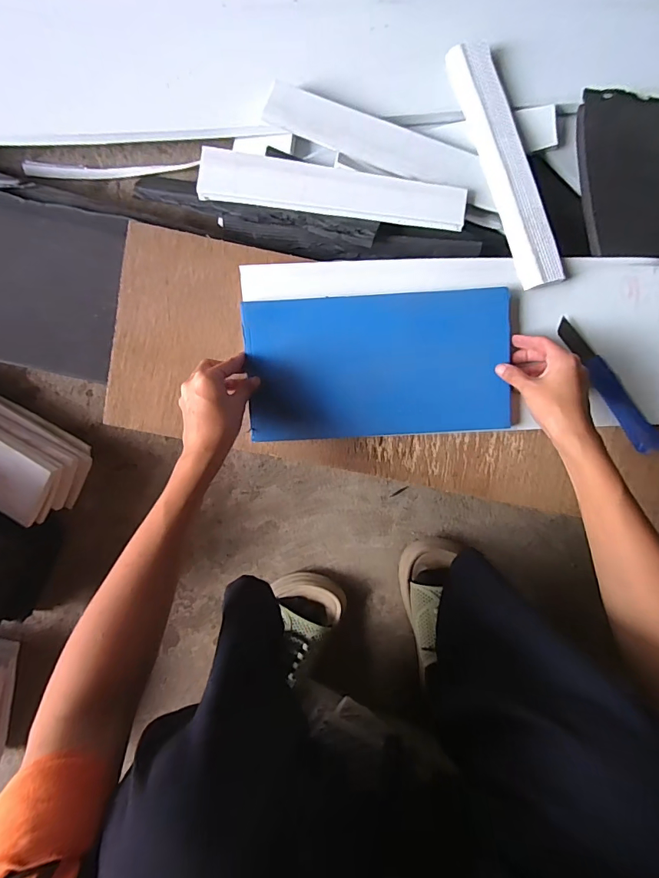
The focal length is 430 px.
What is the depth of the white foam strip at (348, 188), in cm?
45.8
